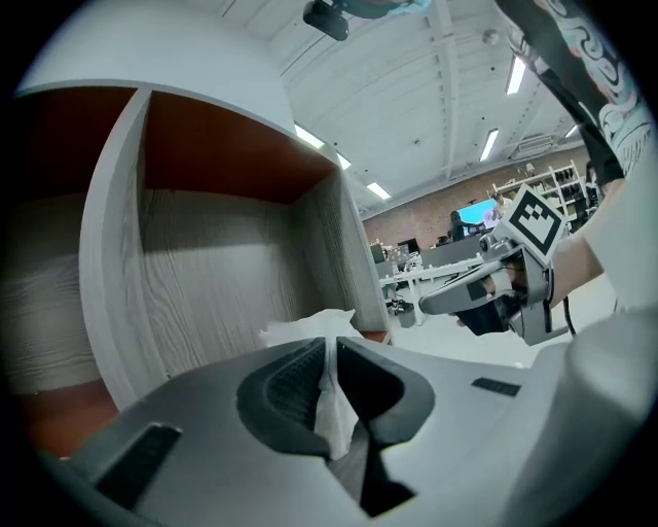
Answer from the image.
Q1. Guess how far the spot at pixel (390, 272) is from the lens. (Unit: m)
A1. 1.96 meters.

Q2. Work out how far the spot at pixel (425, 337) is from the camera's viewpoint. (Unit: m)
A2. 1.53 meters.

Q3. In this picture, how far from the camera is the spot at pixel (263, 243)? (Unit: m)
A3. 0.23 meters.

Q4. At what distance from the camera does the spot at pixel (366, 153) appear? (Unit: m)
A4. 2.16 meters.

